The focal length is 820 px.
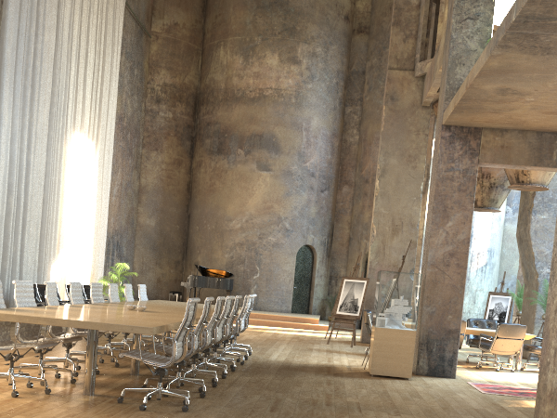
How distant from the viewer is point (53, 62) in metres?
18.2

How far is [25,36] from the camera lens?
1644 cm

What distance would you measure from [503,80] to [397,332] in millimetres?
3744

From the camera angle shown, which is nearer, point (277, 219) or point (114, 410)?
point (114, 410)

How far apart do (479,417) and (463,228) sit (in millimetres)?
4722

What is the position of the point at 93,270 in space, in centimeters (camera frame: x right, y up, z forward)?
(-498, -164, 2182)

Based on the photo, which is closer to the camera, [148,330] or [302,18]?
[148,330]

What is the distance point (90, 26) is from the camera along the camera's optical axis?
20.5 meters

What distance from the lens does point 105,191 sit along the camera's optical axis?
74.1ft

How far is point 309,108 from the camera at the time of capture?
27.1m

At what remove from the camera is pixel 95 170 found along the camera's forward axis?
2150 cm

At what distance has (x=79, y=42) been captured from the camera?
19813 mm

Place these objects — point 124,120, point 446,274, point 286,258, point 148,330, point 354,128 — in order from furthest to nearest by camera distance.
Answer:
point 354,128 → point 286,258 → point 124,120 → point 446,274 → point 148,330

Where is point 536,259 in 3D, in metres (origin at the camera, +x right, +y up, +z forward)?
(5.88, -1.17, 18.98)

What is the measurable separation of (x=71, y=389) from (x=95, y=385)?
428mm

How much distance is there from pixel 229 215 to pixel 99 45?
741 centimetres

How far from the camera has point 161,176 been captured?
1081 inches

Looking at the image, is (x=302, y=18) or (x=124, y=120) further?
(x=302, y=18)

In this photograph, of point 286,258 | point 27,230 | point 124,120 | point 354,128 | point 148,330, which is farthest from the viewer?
point 354,128

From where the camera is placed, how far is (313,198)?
2715 centimetres

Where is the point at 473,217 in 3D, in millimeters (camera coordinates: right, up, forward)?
(6170, -314, 26380)

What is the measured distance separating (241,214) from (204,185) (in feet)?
5.98

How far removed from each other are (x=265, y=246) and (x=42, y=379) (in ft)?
62.7
